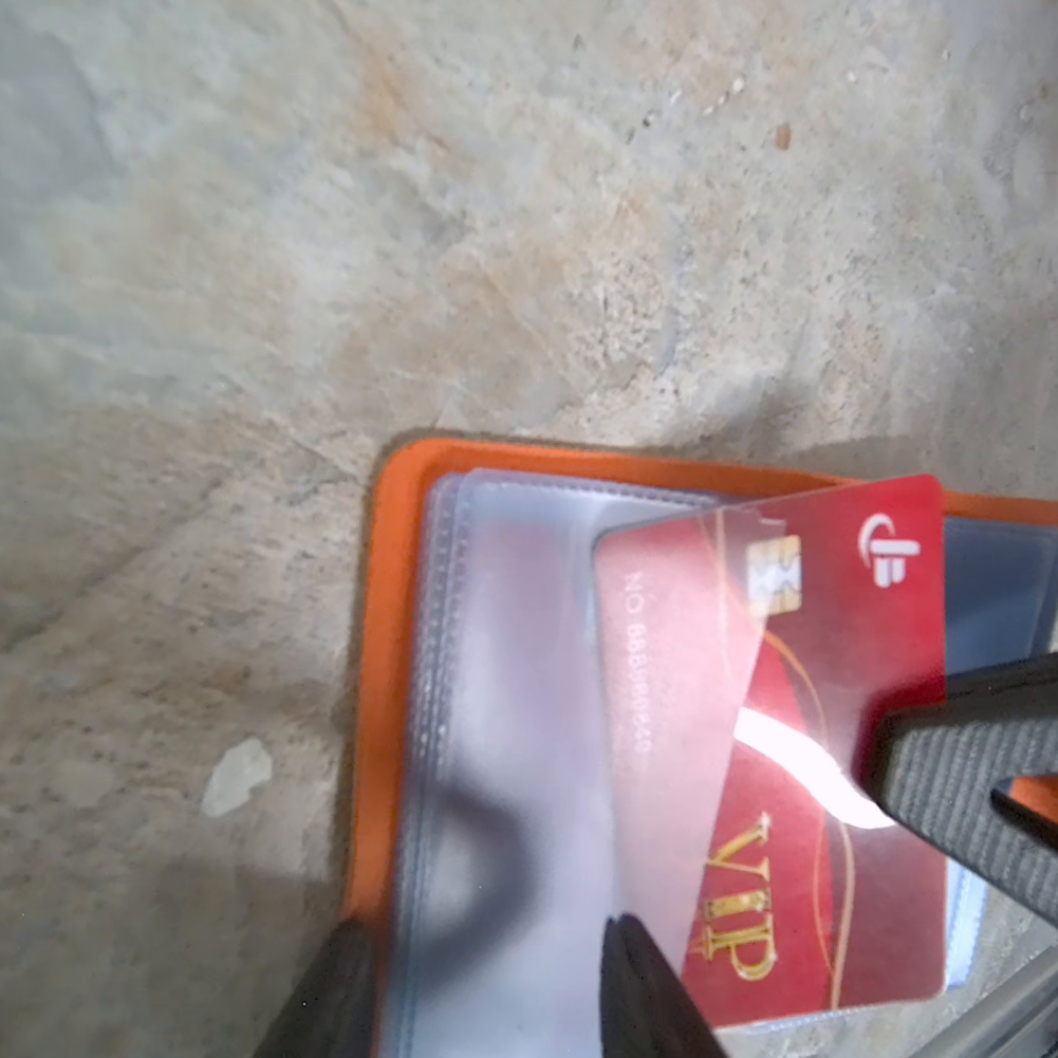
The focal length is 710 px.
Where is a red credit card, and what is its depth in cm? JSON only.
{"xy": [771, 611], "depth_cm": 10.7}
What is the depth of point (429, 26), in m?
0.079
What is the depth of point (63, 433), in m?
0.069
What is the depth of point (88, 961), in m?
0.079
